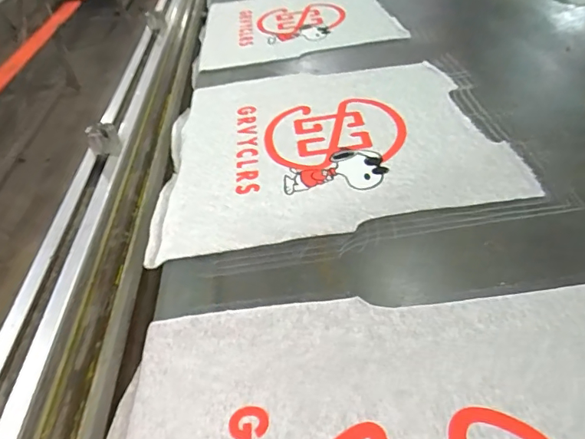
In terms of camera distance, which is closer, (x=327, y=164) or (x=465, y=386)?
(x=465, y=386)

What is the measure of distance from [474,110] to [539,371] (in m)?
0.387

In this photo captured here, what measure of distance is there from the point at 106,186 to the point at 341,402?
376 mm

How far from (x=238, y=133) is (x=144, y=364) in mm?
361

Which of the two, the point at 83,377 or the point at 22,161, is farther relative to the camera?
the point at 22,161

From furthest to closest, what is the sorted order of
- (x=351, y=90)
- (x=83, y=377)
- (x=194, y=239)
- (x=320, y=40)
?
1. (x=320, y=40)
2. (x=351, y=90)
3. (x=194, y=239)
4. (x=83, y=377)

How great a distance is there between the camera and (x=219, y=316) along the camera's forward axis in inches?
17.00

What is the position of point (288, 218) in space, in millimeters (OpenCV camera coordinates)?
(-4, -1, 524)

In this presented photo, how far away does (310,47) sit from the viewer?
2.955ft

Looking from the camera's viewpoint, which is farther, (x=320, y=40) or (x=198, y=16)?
(x=198, y=16)

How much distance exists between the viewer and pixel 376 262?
46.5cm

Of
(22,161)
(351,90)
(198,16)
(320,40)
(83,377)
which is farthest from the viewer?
(22,161)

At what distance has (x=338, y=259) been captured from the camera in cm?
47.6

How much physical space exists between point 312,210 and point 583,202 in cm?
27.1

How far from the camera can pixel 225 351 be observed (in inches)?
15.92

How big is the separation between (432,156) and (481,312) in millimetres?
244

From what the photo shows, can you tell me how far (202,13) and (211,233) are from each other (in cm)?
79.0

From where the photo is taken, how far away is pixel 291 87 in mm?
765

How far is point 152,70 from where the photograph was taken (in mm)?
849

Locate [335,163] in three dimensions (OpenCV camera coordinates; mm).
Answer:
(52, -68, 595)

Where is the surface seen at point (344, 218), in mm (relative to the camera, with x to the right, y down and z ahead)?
(55, -1, 514)

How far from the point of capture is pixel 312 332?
409 millimetres

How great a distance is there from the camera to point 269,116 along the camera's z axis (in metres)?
0.700
